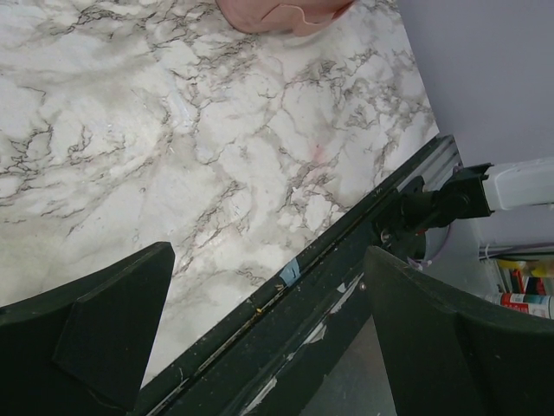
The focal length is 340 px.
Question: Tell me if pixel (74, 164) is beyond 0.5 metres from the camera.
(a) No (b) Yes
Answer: a

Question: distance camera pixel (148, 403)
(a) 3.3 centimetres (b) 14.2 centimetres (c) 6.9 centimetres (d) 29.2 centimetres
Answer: d

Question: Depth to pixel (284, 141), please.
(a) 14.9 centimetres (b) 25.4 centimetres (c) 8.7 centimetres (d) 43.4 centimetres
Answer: d

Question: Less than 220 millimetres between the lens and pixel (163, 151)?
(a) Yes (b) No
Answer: b

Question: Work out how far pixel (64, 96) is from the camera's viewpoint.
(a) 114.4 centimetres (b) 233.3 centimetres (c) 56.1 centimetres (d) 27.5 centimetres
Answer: d

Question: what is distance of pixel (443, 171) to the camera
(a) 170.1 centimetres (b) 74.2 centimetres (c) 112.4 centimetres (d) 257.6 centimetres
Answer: b

